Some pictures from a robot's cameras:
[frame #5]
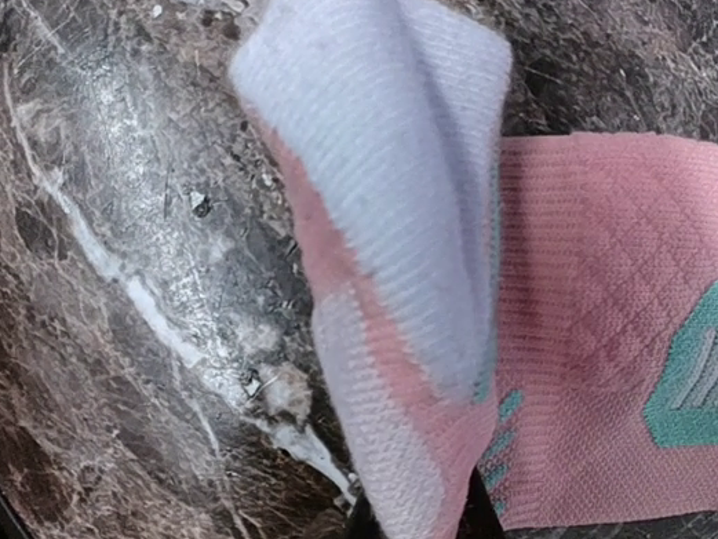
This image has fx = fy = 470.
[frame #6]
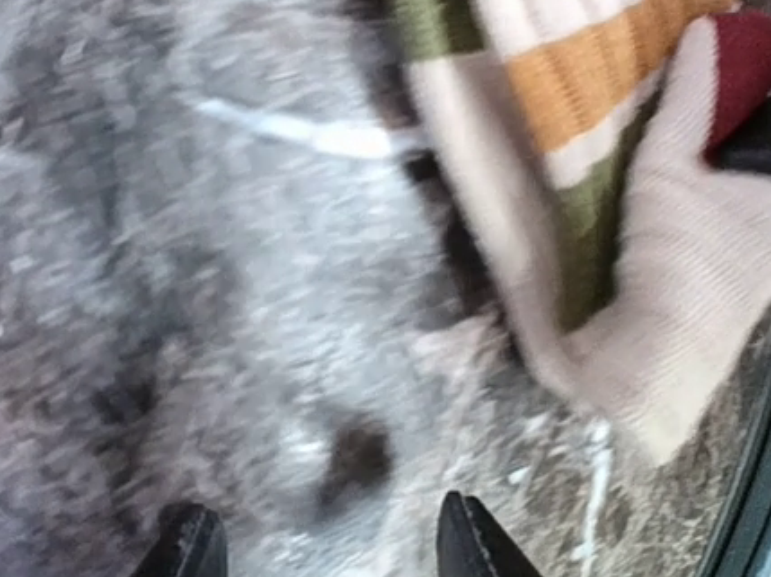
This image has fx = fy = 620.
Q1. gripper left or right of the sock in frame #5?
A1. Left.

